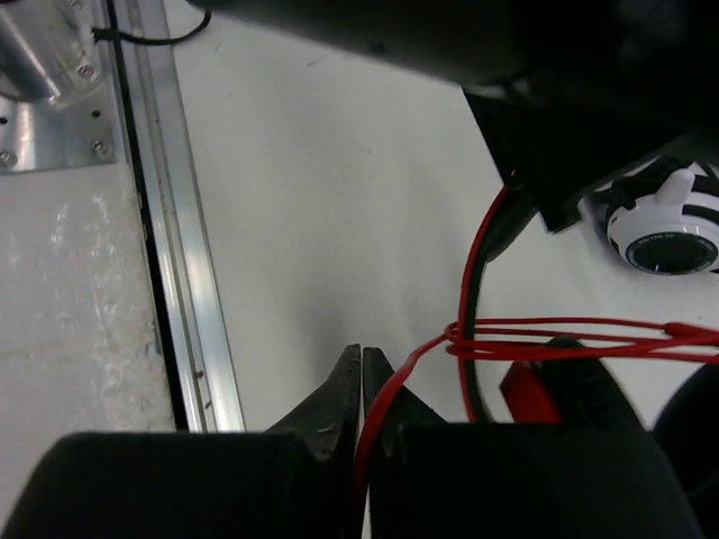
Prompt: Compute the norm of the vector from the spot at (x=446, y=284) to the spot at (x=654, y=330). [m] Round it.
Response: 0.21 m

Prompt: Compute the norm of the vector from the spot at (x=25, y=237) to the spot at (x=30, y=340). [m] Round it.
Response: 0.07 m

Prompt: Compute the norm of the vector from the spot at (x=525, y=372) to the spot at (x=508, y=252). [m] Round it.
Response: 0.23 m

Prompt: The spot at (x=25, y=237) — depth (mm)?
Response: 303 mm

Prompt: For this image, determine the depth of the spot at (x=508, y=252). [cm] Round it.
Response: 40 cm

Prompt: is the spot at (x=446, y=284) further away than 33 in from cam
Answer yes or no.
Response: No

